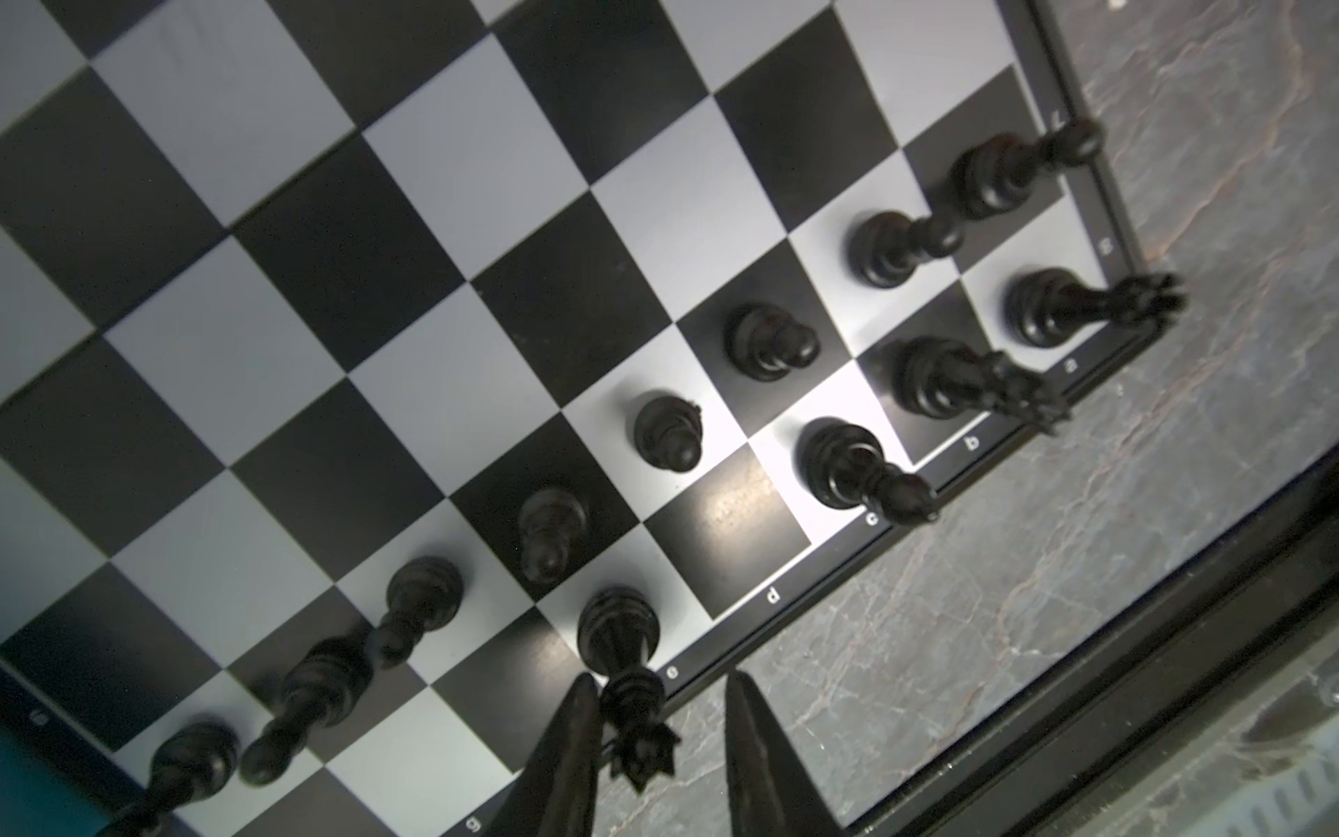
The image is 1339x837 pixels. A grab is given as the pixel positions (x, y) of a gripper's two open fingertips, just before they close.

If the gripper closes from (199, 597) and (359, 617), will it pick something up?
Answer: No

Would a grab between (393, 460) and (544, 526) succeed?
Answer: No

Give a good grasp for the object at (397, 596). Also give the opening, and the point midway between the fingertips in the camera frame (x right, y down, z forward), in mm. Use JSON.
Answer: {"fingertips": [[363, 647], [486, 555]], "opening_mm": 33, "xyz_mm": [-53, 36, 104]}

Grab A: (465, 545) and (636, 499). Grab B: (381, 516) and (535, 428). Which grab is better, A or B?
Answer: A

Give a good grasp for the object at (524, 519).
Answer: [[552, 448], [554, 592]]

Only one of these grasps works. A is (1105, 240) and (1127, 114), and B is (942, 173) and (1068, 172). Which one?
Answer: B

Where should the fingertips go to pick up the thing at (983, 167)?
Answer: [[914, 161], [1096, 172]]

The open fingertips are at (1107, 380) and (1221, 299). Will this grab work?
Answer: No

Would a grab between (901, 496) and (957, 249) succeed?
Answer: No

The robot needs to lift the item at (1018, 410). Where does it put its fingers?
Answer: [[901, 438], [999, 323]]

